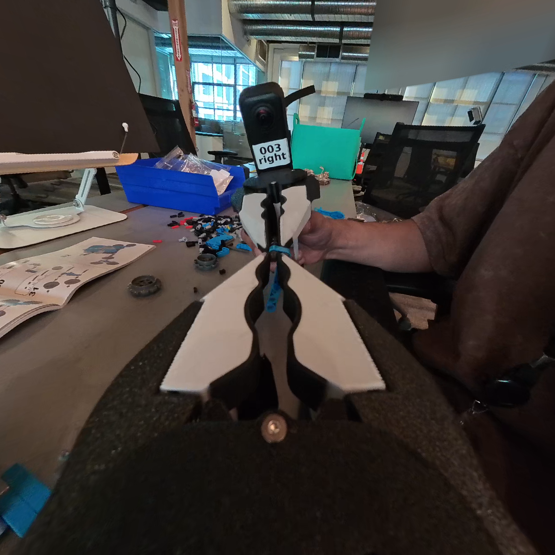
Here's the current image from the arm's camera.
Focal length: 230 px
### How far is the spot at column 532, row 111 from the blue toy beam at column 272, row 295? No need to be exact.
373 mm

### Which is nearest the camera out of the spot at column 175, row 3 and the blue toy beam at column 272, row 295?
The blue toy beam at column 272, row 295

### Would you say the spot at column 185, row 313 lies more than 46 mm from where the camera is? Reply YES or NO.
YES

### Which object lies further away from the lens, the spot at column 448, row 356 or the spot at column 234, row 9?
The spot at column 234, row 9

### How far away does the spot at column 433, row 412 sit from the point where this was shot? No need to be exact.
58 mm

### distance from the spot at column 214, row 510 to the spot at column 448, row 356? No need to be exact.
321 mm

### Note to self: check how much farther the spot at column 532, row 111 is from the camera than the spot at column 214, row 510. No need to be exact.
225 mm

